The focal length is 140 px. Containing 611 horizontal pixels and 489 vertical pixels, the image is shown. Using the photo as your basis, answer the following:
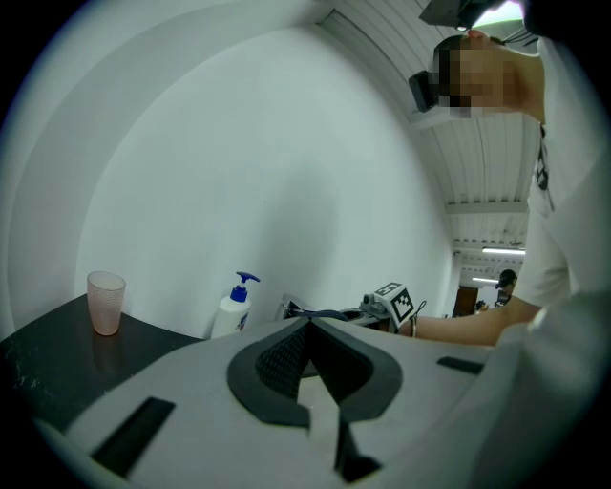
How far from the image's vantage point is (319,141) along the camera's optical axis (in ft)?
1.44

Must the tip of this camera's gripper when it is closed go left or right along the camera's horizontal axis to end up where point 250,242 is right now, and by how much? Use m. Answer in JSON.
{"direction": "left", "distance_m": 0.150}

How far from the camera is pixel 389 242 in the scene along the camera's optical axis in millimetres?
643

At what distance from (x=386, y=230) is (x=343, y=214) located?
0.28 metres

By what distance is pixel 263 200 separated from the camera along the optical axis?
360mm

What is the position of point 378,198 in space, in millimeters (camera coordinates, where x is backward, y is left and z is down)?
(-599, -324, -212)

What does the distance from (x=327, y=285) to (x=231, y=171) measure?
441 millimetres

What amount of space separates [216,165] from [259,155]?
117mm

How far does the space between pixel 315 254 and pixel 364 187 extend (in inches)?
13.98

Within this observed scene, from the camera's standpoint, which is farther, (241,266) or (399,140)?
(399,140)

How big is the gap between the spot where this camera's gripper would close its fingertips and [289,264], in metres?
0.30

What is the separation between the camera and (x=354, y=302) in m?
0.54

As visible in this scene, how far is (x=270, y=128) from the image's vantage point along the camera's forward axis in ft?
1.16

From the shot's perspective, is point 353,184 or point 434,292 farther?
point 434,292

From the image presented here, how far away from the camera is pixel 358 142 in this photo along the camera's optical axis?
1.774 ft

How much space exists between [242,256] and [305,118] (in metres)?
0.50

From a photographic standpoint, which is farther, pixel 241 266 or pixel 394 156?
pixel 394 156

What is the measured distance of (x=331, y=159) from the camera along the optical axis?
466 millimetres

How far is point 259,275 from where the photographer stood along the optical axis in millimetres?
362

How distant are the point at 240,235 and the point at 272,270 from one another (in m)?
0.13

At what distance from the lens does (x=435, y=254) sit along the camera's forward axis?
1.09m

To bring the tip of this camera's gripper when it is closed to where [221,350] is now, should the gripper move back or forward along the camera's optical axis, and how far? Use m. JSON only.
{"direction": "back", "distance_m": 0.053}

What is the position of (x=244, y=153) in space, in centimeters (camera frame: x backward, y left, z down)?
(-32.5, 16.4, -24.1)

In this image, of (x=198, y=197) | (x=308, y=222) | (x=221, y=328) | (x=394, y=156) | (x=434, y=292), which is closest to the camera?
(x=221, y=328)

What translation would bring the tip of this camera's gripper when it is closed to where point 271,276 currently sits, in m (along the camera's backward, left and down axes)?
(-0.269, 0.104, 0.033)

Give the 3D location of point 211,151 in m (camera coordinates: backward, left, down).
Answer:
(-0.282, 0.237, -0.232)

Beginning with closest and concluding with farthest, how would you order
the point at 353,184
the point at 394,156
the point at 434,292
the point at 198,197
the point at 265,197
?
the point at 198,197 → the point at 265,197 → the point at 353,184 → the point at 394,156 → the point at 434,292
